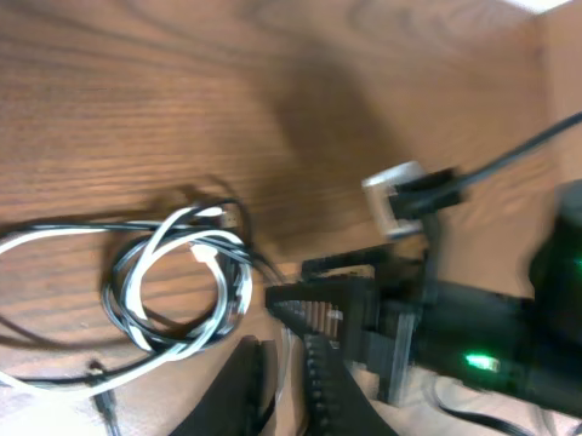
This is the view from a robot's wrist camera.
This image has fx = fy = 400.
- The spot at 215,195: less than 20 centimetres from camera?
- no
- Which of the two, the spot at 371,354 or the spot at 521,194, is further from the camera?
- the spot at 521,194
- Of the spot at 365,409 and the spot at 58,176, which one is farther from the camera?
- the spot at 58,176
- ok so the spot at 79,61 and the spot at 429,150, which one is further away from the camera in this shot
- the spot at 429,150
